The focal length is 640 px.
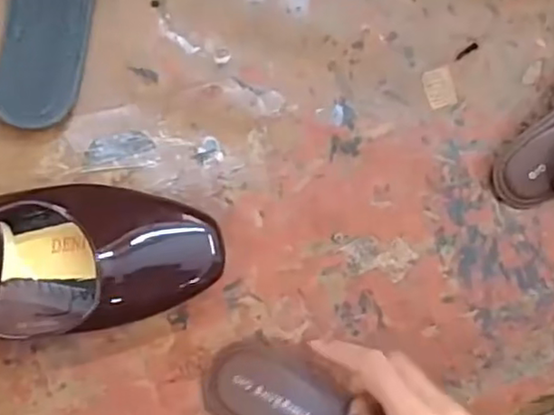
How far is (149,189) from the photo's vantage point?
1.351ft

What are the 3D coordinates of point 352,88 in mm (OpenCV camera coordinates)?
(52, -82, 447)

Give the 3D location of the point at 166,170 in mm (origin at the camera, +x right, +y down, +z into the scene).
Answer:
(-73, -24, 417)

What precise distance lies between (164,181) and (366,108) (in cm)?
14.7

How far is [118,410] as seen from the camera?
15.30 inches

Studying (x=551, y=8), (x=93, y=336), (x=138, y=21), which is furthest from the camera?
(x=551, y=8)

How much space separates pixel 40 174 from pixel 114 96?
0.070 metres

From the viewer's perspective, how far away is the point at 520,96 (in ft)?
1.533

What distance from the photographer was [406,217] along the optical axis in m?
0.439

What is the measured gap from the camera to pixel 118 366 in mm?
393

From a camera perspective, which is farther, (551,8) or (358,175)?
(551,8)

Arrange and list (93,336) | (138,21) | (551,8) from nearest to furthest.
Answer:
(93,336) < (138,21) < (551,8)

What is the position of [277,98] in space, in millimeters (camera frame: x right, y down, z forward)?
(0, -73, 433)

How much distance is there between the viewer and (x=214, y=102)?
0.430 metres

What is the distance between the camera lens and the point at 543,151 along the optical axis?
44.1 centimetres

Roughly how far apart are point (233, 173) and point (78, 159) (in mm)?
100

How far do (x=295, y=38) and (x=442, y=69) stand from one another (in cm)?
10.6

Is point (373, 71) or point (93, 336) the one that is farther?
point (373, 71)

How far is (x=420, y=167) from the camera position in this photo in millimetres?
446

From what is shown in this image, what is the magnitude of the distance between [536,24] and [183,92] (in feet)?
0.862

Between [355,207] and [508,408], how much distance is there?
0.170 metres

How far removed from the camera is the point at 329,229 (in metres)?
0.430

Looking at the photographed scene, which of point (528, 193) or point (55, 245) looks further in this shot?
point (528, 193)
